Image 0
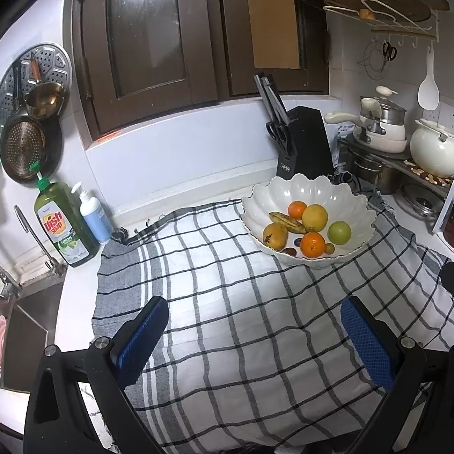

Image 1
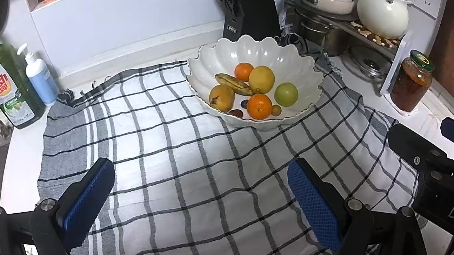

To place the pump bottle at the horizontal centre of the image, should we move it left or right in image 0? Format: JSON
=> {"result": "right"}
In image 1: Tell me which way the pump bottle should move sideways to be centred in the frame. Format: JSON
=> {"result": "right"}
